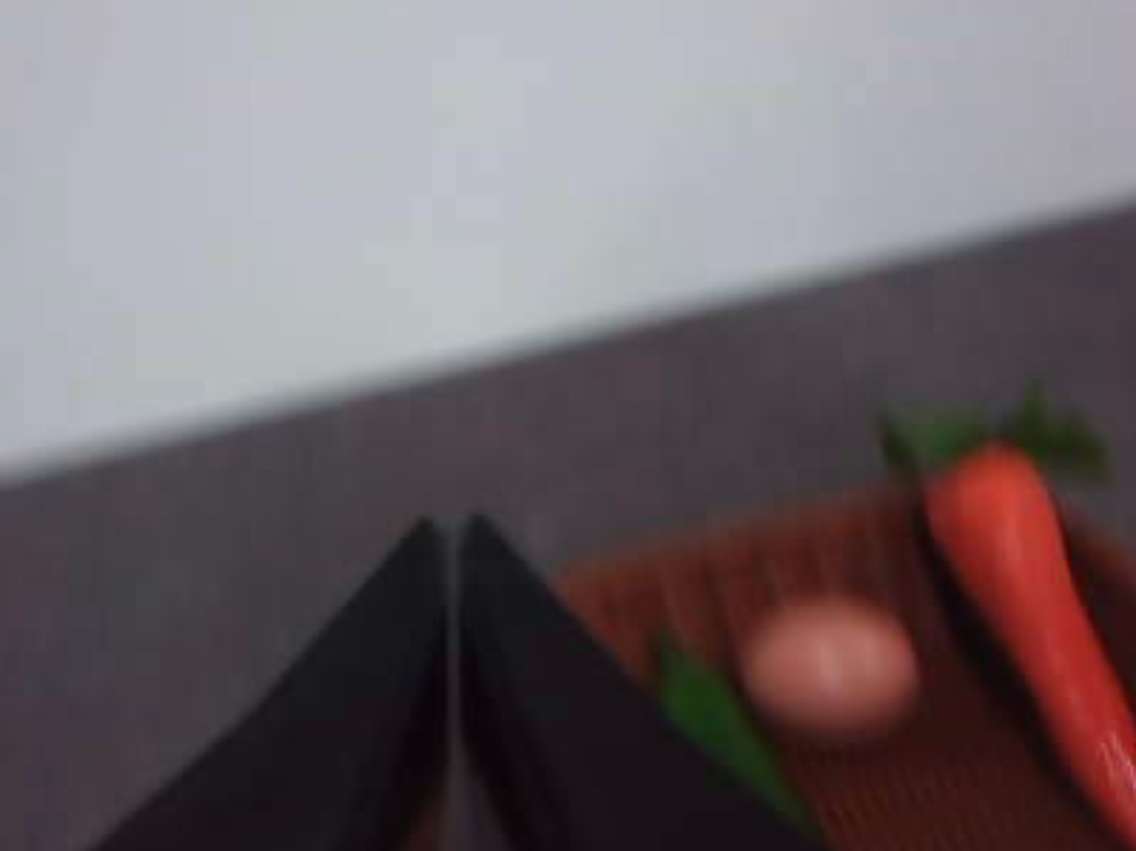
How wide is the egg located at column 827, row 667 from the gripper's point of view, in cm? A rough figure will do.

Around 6 cm

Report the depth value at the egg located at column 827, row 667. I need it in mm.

Around 433 mm

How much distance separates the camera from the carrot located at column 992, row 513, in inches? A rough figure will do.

Around 17 in

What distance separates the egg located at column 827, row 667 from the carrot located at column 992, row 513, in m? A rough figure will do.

Around 0.08 m

